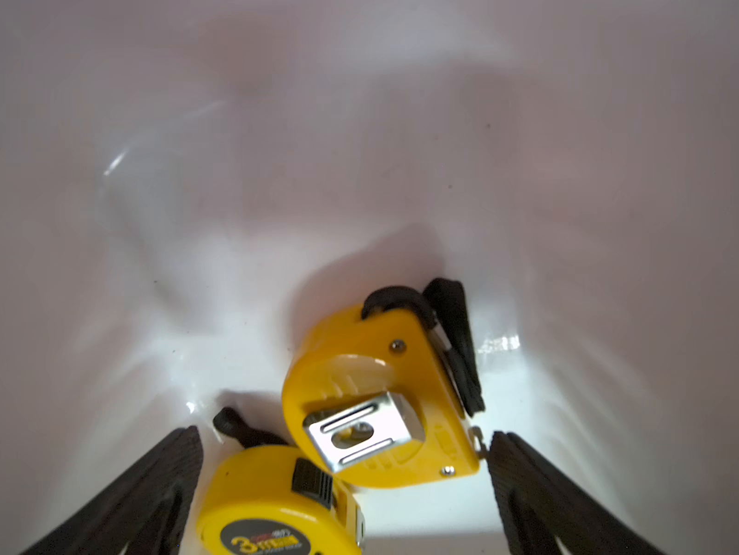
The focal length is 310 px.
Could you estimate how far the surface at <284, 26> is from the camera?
Looks like 0.076m.

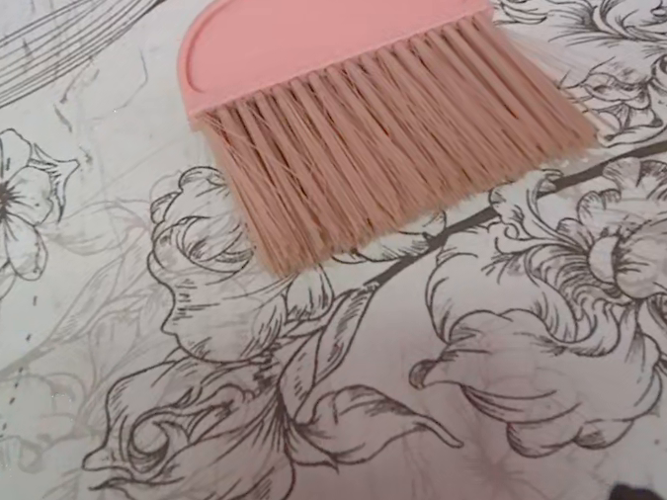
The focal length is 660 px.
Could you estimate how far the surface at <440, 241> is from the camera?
Looks like 0.208m.

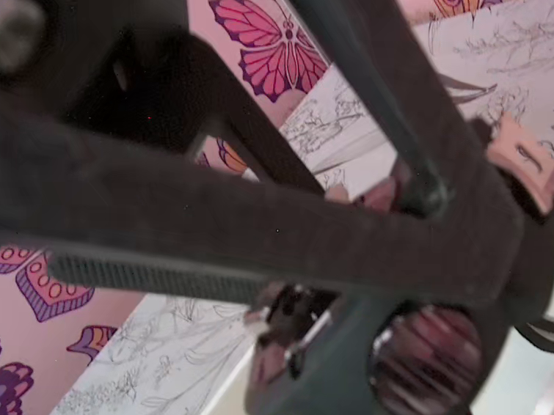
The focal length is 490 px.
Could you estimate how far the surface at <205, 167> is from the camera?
Looks like 0.062m.

